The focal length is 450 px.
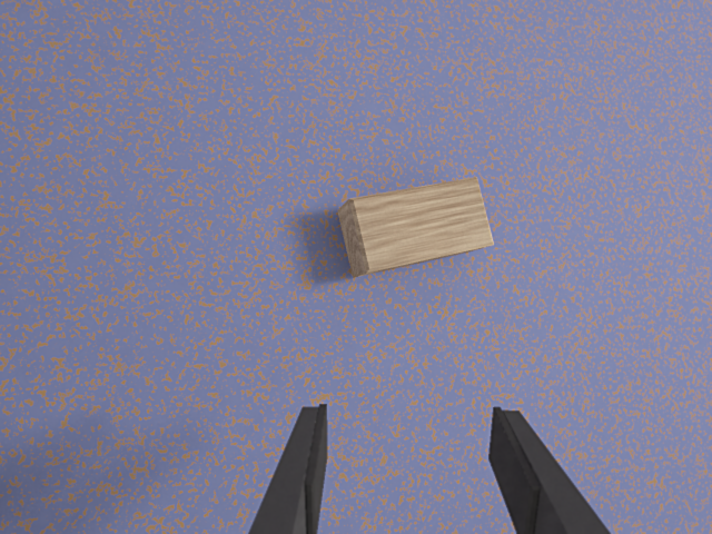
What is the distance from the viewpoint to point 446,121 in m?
0.223

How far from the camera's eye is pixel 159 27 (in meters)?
0.193

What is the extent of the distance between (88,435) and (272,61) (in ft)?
0.560

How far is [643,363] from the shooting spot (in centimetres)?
23.7

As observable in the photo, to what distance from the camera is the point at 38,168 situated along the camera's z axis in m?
0.175

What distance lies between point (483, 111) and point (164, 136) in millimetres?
152

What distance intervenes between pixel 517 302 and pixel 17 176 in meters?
0.220

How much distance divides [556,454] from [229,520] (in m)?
0.152

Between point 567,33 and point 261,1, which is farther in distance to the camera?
point 567,33

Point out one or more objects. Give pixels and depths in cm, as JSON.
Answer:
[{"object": "block", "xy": [414, 226], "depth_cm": 18.7}]

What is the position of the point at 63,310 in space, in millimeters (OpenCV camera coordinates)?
(-110, 17, 171)

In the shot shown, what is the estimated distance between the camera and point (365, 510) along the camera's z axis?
0.192 metres

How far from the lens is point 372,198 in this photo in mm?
183

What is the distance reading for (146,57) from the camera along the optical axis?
0.190 m

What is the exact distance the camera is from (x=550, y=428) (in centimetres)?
21.9

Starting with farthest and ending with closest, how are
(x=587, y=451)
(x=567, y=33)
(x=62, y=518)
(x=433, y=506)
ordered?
(x=567, y=33) → (x=587, y=451) → (x=433, y=506) → (x=62, y=518)

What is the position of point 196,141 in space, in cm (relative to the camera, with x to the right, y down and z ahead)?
(-6.7, -5.3, 19.1)

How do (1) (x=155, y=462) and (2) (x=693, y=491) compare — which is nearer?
(1) (x=155, y=462)
